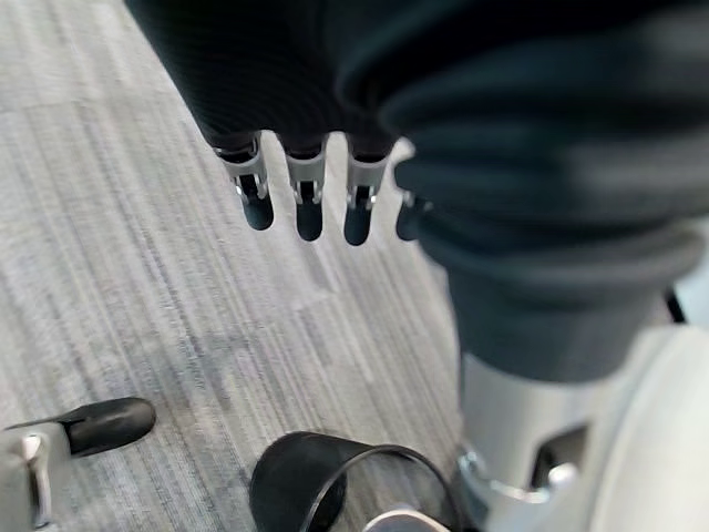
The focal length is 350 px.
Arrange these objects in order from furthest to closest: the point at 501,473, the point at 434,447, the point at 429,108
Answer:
the point at 434,447 > the point at 501,473 > the point at 429,108

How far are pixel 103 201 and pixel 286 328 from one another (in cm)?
32.4

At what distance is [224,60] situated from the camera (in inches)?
2.41

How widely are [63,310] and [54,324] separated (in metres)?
0.019

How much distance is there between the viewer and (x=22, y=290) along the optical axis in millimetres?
450

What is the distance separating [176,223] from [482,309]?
58.5cm

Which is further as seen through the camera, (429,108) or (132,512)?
(132,512)

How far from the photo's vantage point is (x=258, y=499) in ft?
1.653

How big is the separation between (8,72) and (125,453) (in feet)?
1.805

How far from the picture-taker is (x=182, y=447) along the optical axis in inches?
19.66

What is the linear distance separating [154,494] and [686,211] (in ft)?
2.029

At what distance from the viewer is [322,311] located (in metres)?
0.616

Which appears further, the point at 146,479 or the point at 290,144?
the point at 146,479

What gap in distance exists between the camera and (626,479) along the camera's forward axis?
46.1 cm

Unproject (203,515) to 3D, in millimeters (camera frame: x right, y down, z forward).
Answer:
(-227, 328, 498)

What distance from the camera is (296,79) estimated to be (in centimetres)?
6.6

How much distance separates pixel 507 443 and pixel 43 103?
697mm

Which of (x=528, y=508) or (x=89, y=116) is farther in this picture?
(x=89, y=116)

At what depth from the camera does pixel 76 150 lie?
49.8cm

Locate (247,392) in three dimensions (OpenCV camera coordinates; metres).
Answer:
(-0.180, 0.168, 0.545)

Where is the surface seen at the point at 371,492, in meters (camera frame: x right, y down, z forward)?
(0.015, 0.334, 0.563)

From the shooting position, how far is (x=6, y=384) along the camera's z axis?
426mm

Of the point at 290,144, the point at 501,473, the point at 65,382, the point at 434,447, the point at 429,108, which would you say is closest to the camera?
the point at 429,108
